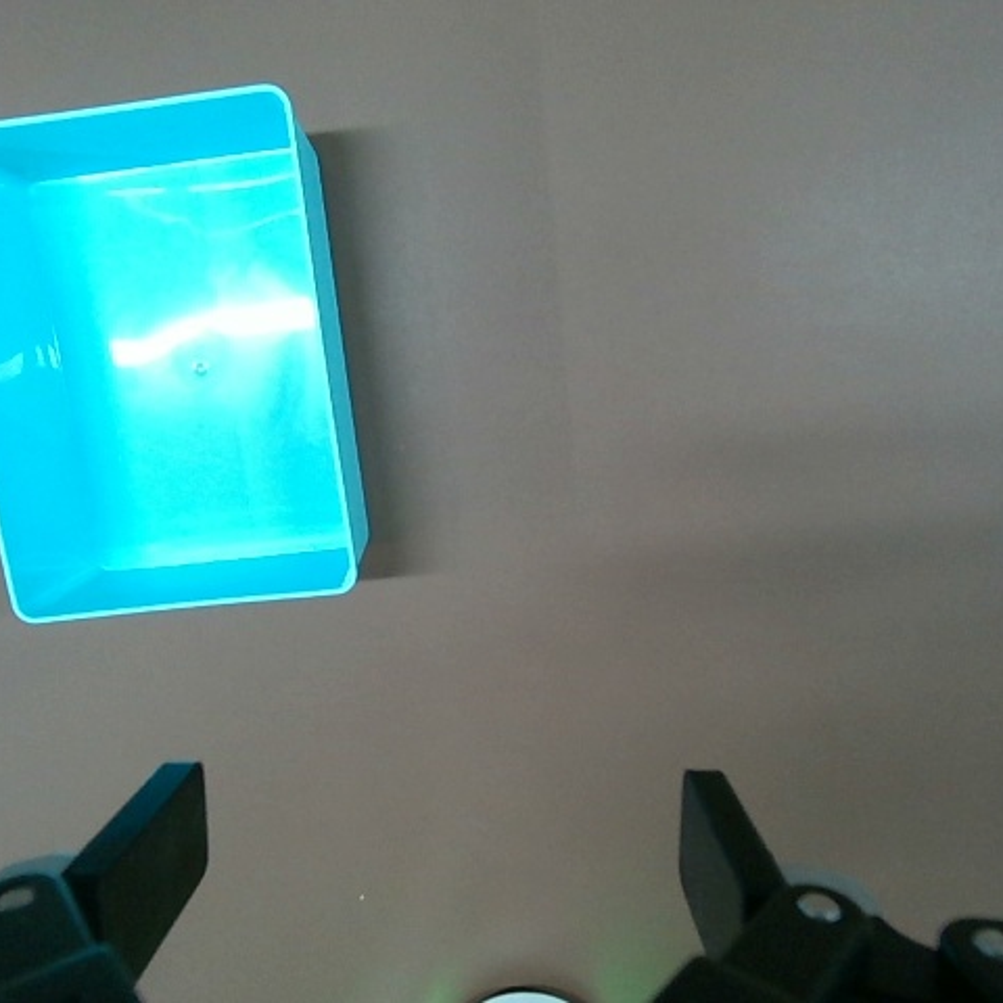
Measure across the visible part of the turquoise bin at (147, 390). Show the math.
Actual size ~ 32.6 cm
Edges: (108, 106), (178, 609)
Size in pixels = sqrt((178 - 108)**2 + (609 - 106)**2) = 508 px
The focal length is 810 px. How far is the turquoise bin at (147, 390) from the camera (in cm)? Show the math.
Depth = focal length * actual size / size in pixels = 810 * 32.6 / 508 = 52.0 cm
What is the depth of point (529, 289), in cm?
60.0
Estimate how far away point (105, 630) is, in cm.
65.6
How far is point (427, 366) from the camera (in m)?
0.612
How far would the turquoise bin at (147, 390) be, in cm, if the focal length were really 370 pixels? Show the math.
Depth = focal length * actual size / size in pixels = 370 * 32.6 / 508 = 23.7 cm
